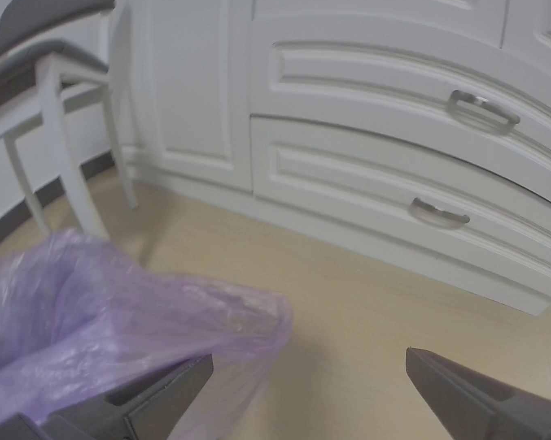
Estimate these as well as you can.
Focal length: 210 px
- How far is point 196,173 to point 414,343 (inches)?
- 25.8 in.
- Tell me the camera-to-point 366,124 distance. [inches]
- 12.3 in.
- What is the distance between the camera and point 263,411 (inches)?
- 8.3 in.
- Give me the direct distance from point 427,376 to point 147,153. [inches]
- 34.0 in.
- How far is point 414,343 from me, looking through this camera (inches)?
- 10.7 in.
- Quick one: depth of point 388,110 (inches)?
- 11.2 in.
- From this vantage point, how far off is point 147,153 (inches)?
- 26.9 in.
